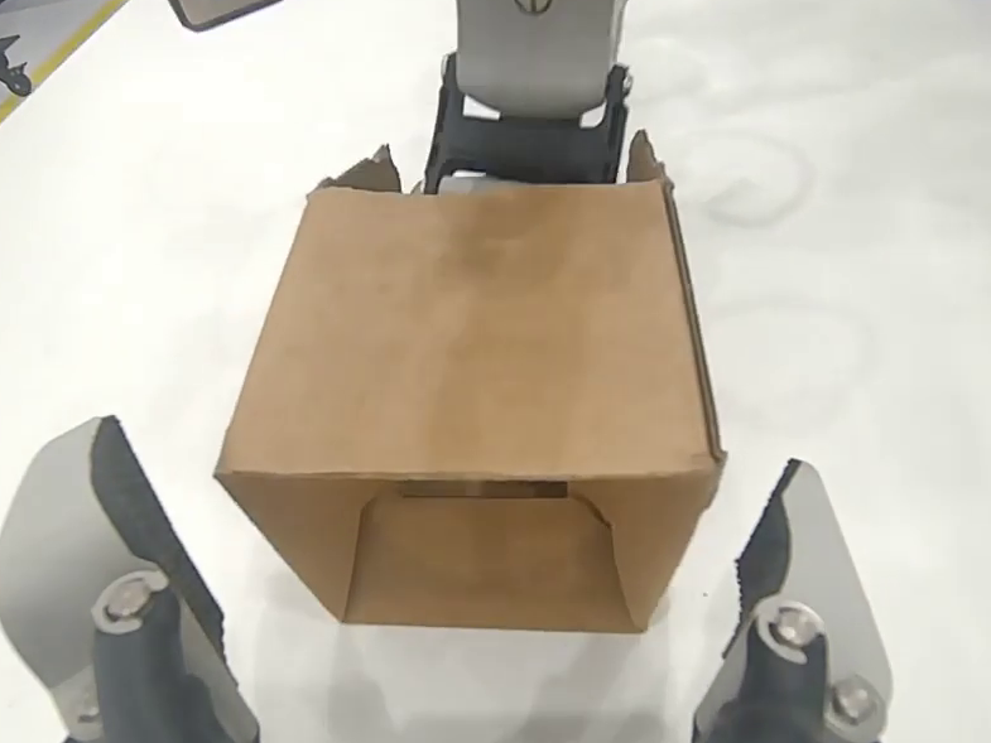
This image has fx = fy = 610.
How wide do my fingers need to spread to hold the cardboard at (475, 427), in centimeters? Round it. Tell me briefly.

The cardboard at (475, 427) is approximately 8 centimeters in width.

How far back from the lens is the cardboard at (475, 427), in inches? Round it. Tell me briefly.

The distance between the lens and the cardboard at (475, 427) is 4 inches.

